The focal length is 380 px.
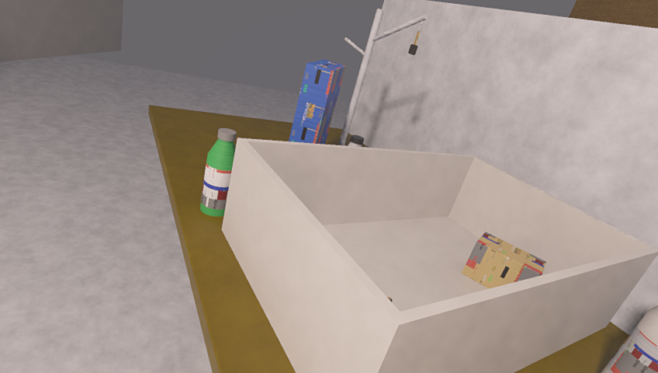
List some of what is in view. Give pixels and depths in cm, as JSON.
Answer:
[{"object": "box", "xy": [316, 102], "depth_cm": 78.7}, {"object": "bottle", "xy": [218, 173], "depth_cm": 65.2}]

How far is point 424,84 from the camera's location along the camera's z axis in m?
1.187

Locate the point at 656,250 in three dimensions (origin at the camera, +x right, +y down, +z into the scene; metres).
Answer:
(0.544, 0.106, 0.624)

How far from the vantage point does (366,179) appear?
75.7 cm

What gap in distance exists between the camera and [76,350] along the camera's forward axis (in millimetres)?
1040

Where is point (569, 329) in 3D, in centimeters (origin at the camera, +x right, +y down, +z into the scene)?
(36.1, 21.4, 56.4)

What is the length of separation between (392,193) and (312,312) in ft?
1.511

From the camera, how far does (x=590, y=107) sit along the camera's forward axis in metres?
0.778

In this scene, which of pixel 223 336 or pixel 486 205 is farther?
pixel 486 205

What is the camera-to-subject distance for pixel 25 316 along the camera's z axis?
3.588 feet

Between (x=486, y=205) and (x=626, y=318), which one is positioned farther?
(x=486, y=205)

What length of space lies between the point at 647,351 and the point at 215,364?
20.96 inches

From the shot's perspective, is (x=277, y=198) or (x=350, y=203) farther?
(x=350, y=203)

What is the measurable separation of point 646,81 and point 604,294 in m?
0.416

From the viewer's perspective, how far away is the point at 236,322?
47.5 cm

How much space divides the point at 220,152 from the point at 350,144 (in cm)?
32.1

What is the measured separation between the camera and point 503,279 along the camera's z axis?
2.234ft

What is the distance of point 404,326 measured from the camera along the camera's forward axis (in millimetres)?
299
